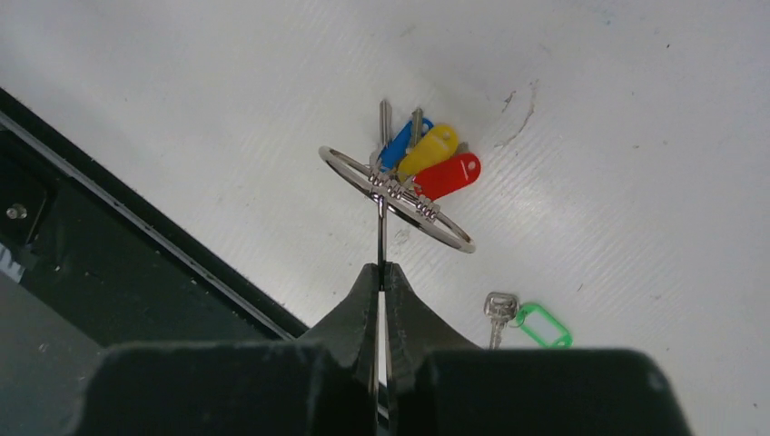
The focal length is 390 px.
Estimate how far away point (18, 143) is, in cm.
33.0
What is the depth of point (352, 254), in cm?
30.1
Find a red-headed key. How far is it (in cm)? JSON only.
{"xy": [453, 174], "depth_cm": 25.6}
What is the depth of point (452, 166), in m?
0.255
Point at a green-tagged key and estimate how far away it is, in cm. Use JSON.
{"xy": [536, 322], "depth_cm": 29.1}
